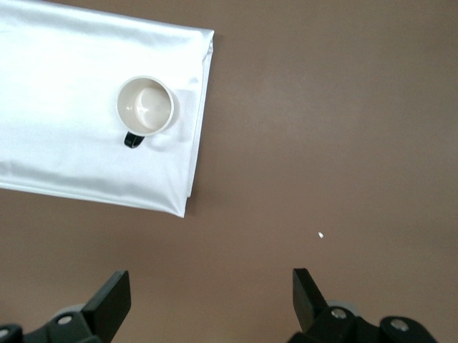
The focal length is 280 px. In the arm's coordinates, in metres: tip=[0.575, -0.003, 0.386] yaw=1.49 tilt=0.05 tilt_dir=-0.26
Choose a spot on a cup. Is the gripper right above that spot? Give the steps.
Cup: at (145, 106)
Where the gripper would land: (224, 171)
Offset right in the picture ~ -0.146 m
Offset up in the picture ~ 0.126 m
Picture right, in the arm's axes = (cos(yaw), sin(yaw)) = (cos(1.49), sin(1.49)) = (0.081, 0.997)
Picture up, in the arm's axes = (-sin(yaw), cos(yaw)) = (-0.997, 0.081)
Move = offset right * picture right + offset up * picture up = -0.146 * (0.081, 0.997) + 0.126 * (-0.997, 0.081) = (-0.137, -0.135) m
Target = tip + move = (0.575, -0.003) + (-0.137, -0.135) = (0.438, -0.138) m
Distance to move = sqrt((-0.137)**2 + (-0.135)**2) = 0.192 m
Lined up (within 0.02 m)? 0.192 >= 0.02, so no
